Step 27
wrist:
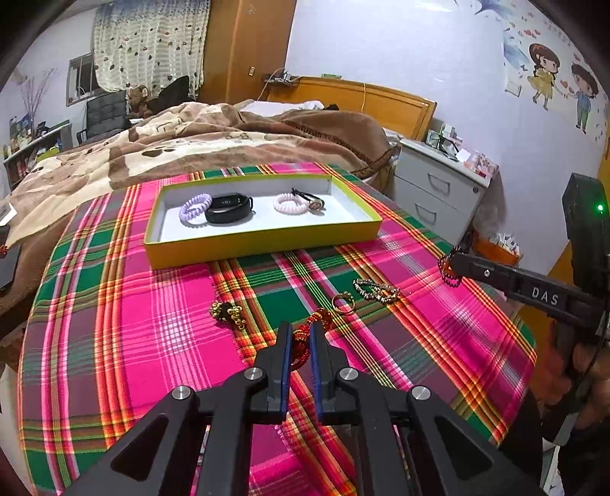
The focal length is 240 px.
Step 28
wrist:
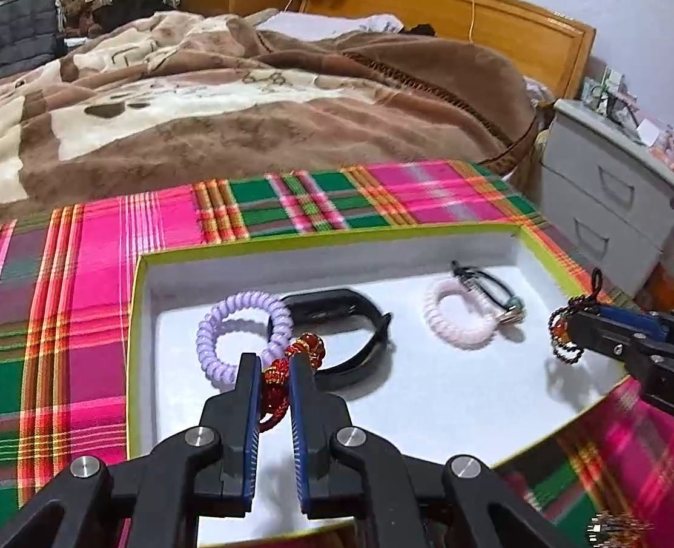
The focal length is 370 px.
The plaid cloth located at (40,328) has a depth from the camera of 16.6 centimetres.
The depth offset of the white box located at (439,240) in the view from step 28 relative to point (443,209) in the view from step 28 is -8.0 centimetres.
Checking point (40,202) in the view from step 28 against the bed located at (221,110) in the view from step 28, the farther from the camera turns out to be the bed located at (221,110) in the view from step 28.
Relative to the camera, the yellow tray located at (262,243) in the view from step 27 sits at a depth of 24.1 centimetres.
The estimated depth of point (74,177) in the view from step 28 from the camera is 37.6 centimetres.
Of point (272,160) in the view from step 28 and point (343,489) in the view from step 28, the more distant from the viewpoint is point (272,160) in the view from step 28.
